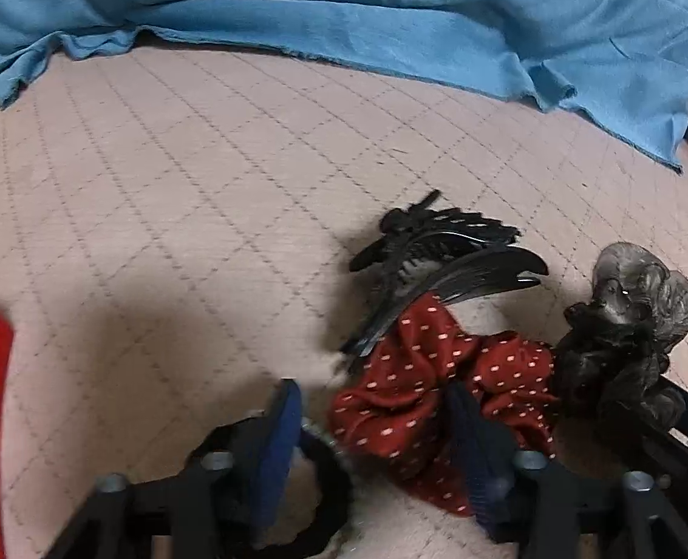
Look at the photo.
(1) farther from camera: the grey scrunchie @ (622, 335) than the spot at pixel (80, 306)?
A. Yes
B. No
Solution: B. No
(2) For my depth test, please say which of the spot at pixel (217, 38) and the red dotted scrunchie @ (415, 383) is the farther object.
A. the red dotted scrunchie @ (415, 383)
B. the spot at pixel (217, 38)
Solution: B. the spot at pixel (217, 38)
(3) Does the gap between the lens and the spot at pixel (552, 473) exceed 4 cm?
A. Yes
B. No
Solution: A. Yes
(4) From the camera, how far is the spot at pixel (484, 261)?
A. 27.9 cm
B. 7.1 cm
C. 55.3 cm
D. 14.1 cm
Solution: D. 14.1 cm
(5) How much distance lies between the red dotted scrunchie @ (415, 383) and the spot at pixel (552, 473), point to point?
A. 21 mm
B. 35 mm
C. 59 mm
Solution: C. 59 mm
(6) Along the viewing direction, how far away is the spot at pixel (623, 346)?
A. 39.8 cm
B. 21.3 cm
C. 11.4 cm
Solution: C. 11.4 cm
